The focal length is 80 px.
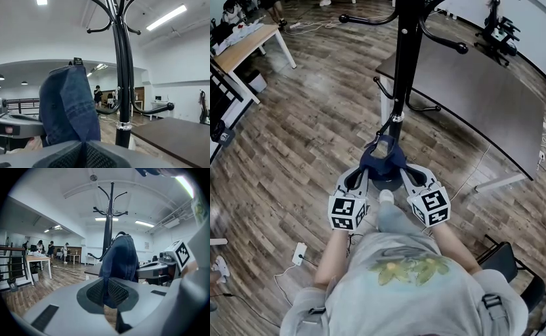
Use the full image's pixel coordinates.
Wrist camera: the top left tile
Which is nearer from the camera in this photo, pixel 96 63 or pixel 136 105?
pixel 136 105

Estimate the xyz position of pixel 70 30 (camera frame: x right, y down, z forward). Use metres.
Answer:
(-1.013, -1.771, 2.356)

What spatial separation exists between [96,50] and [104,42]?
474mm

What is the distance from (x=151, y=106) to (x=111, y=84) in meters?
2.595

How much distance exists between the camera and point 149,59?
11.833 feet

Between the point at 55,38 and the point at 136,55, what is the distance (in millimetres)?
3046

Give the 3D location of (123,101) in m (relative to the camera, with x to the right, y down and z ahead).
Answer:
(0.060, 0.053, 0.261)

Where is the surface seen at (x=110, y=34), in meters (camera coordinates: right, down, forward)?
(0.292, -1.888, 3.097)

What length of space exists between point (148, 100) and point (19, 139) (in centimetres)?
423.0

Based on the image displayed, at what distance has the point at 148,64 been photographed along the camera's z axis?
3.710 metres

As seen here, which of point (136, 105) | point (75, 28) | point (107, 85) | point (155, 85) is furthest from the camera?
point (107, 85)

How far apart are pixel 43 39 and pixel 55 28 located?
1.798ft

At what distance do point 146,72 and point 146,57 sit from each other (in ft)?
2.100

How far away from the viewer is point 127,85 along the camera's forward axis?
26.9cm

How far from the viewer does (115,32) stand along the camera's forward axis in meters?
0.291

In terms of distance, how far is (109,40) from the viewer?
3.033 m

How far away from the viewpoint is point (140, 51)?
12.097ft

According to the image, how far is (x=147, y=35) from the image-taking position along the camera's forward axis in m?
3.087

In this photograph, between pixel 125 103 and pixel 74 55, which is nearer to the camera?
pixel 125 103

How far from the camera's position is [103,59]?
278.0cm

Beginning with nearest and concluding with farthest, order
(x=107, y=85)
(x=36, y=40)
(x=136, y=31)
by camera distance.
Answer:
(x=136, y=31), (x=36, y=40), (x=107, y=85)

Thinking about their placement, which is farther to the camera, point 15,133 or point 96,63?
point 96,63

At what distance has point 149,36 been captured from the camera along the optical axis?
3.125 m
